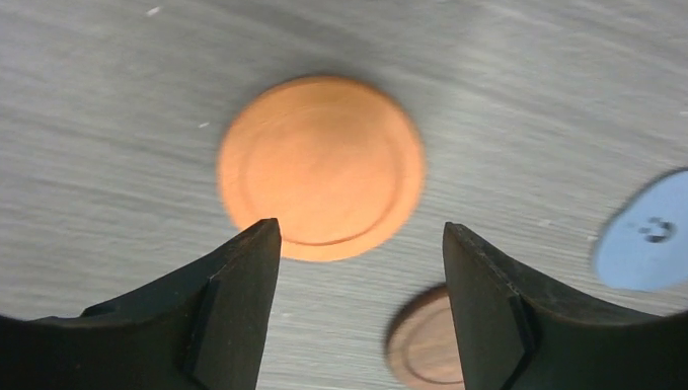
Input: Can you tell if point (451, 356) is closer to the camera than point (590, 0)?
A: No
B: Yes
Output: A: No
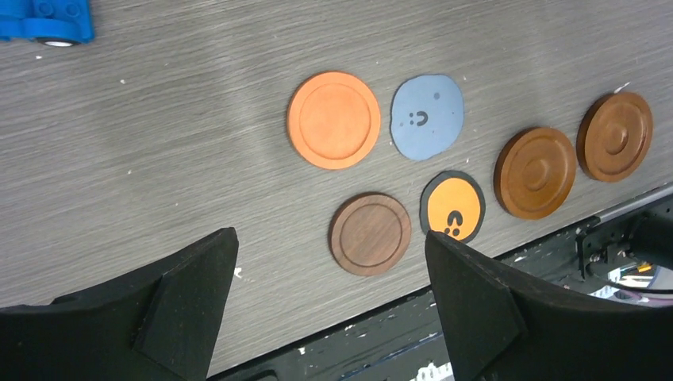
Input: Can you tell if point (476, 132) is closer to the camera than point (317, 22)?
A: No
B: Yes
Output: A: No
